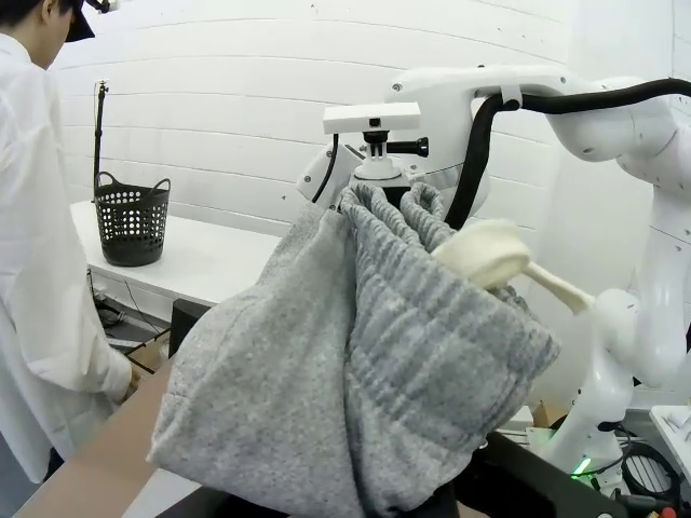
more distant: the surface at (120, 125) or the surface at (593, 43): the surface at (120, 125)
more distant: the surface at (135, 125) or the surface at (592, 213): the surface at (135, 125)
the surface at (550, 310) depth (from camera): 164 centimetres
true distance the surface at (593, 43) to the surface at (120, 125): 245 centimetres
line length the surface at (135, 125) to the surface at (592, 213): 232 centimetres
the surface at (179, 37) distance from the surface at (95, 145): 69 centimetres
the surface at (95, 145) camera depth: 151 centimetres
